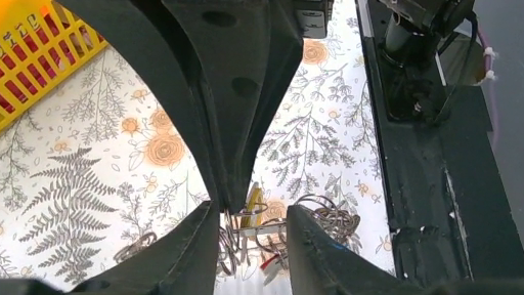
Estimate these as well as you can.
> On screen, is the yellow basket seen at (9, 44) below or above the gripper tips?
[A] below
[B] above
[B]
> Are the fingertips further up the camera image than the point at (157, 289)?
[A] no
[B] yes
[B]
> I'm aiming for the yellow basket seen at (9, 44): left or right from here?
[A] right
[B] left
[B]
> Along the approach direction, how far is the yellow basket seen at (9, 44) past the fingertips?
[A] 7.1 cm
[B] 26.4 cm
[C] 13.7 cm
[B]
